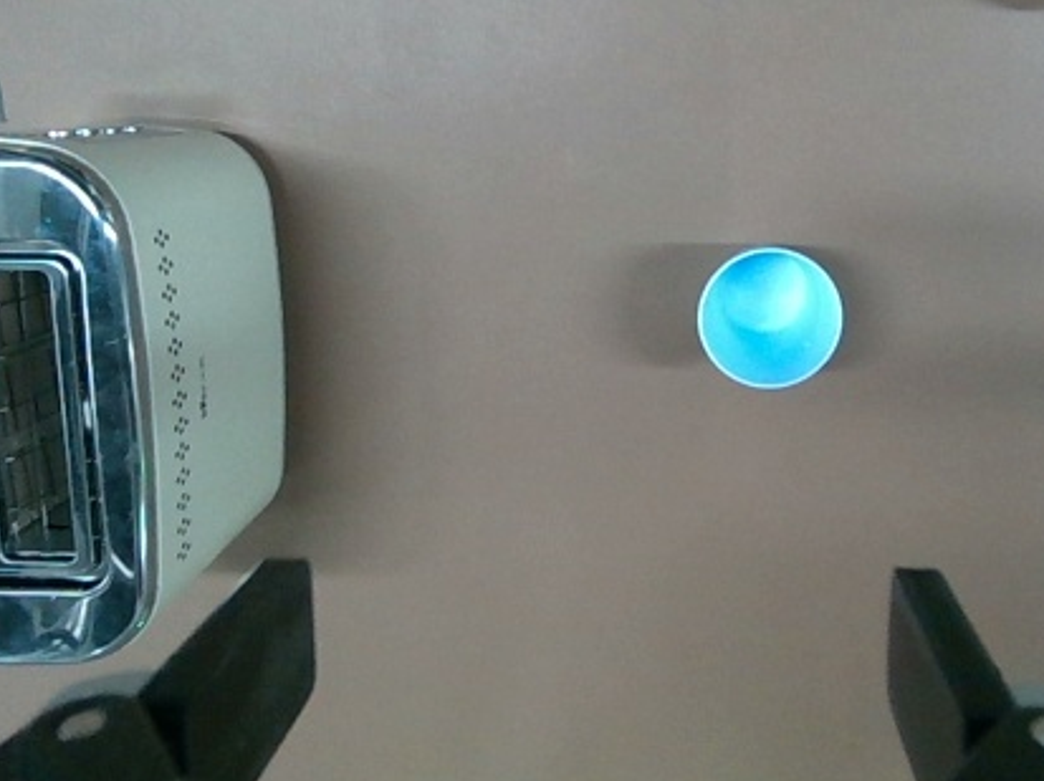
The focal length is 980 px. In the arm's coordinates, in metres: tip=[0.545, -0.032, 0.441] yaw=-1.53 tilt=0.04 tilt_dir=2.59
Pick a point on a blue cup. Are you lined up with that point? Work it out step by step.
Blue cup: at (772, 309)
Where the gripper would land: (665, 265)
Offset right in the image ≈ 0.065 m
Offset up in the image ≈ -0.028 m
Image right, in the arm's axes = (cos(yaw), sin(yaw)) = (cos(-1.53), sin(-1.53)) = (0.041, -0.999)
Image up, in the arm's axes = (-sin(yaw), cos(yaw)) = (0.999, 0.041)
Move = offset right × image right + offset up × image up = 0.065 × (0.041, -0.999) + (-0.028) × (0.999, 0.041) = (-0.025, -0.066) m
New position = tip + move = (0.545, -0.032) + (-0.025, -0.066) = (0.520, -0.098) m
Length of the move = √((-0.025)² + (-0.066)²) = 0.071 m
Lined up (within 0.02 m)? 0.071 ≥ 0.02, so no
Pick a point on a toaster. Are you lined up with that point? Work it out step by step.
Toaster: at (97, 271)
Where the gripper would land: (665, 265)
Offset right in the image ≈ -0.248 m
Offset up in the image ≈ 0.025 m
Image right, in the arm's axes = (cos(yaw), sin(yaw)) = (cos(-1.53), sin(-1.53)) = (0.041, -0.999)
Image up, in the arm's axes = (-sin(yaw), cos(yaw)) = (0.999, 0.041)
Move = offset right × image right + offset up × image up = -0.248 × (0.041, -0.999) + 0.025 × (0.999, 0.041) = (0.015, 0.249) m
New position = tip + move = (0.545, -0.032) + (0.015, 0.249) = (0.560, 0.217) m
Length of the move = √(0.015² + 0.249²) = 0.249 m
Lined up (within 0.02 m)? 0.249 ≥ 0.02, so no
